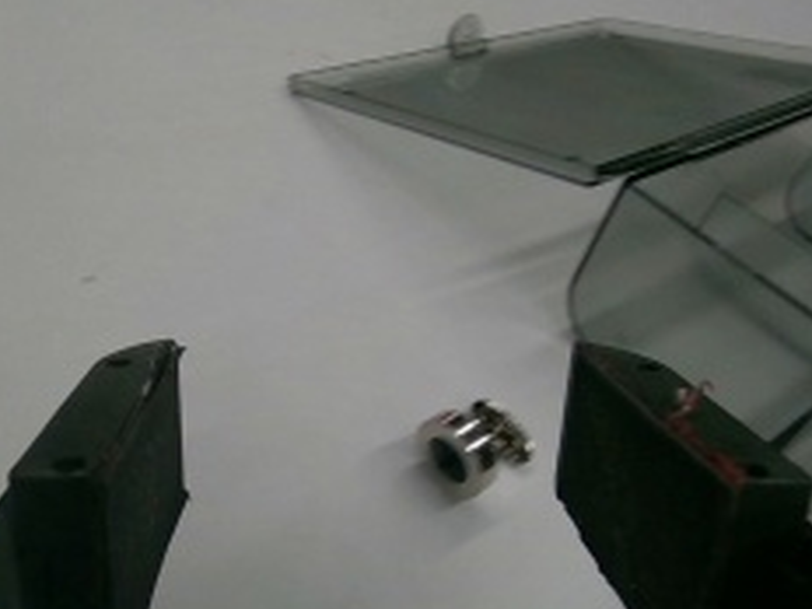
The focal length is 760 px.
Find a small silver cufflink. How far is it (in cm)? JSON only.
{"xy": [470, 446], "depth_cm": 15.1}
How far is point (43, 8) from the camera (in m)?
0.267
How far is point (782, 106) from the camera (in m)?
0.214
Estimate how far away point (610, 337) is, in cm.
20.1
